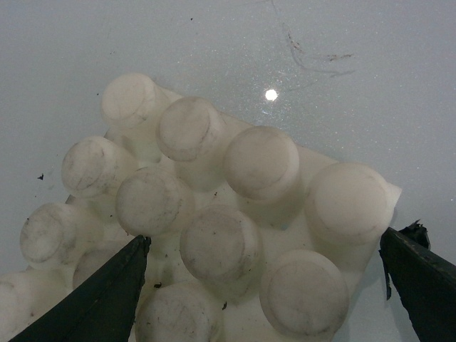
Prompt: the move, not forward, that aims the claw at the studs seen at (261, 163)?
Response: 0.4 centimeters to the right, 2.4 centimeters up.

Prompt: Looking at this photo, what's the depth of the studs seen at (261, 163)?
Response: Around 9.8 centimeters.

